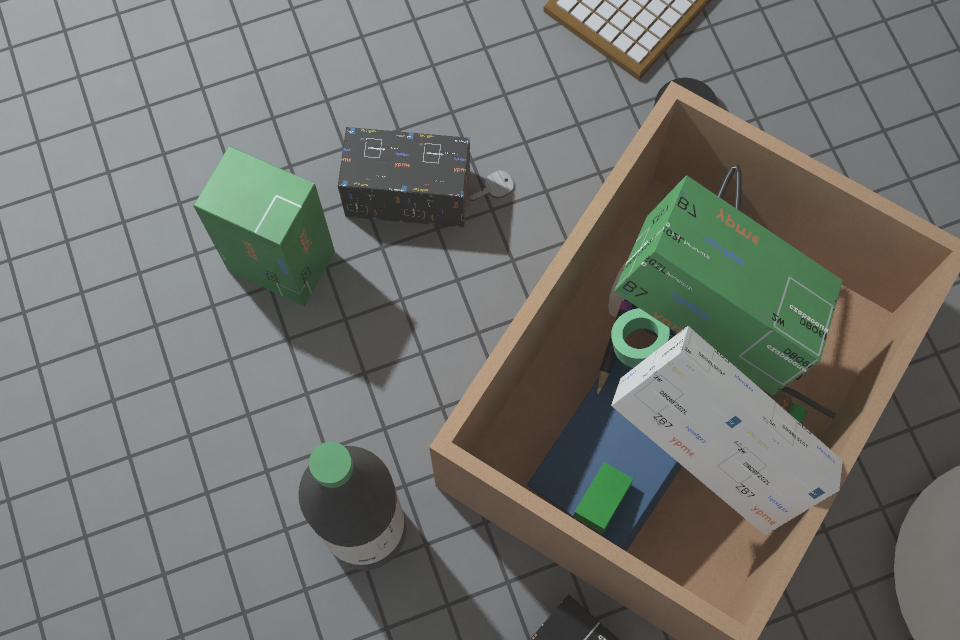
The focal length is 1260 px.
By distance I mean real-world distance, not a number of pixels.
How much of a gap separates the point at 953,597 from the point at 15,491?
879 millimetres

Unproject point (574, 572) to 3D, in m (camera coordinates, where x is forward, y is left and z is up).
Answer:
(1.154, -0.087, -0.232)

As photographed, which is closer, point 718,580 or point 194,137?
point 718,580

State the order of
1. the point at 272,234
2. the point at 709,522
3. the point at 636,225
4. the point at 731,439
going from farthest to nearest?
the point at 636,225
the point at 709,522
the point at 272,234
the point at 731,439

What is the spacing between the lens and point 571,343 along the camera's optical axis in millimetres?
1233

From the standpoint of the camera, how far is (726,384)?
98.3 cm

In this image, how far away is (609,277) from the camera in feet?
4.116

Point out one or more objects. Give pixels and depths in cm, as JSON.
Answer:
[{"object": "box", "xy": [266, 225], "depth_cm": 109.8}]

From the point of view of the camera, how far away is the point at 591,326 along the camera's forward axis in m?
1.238

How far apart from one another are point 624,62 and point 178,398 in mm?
572

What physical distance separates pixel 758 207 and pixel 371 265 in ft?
1.262

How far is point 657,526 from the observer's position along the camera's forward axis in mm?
1176

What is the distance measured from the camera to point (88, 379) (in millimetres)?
1224

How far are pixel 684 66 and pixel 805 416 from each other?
0.407 meters

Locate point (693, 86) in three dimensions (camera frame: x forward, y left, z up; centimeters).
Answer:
(130.4, -22.1, 24.2)

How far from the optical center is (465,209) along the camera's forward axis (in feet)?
4.165

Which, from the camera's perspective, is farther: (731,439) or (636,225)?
(636,225)

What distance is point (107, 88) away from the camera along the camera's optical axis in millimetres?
1324
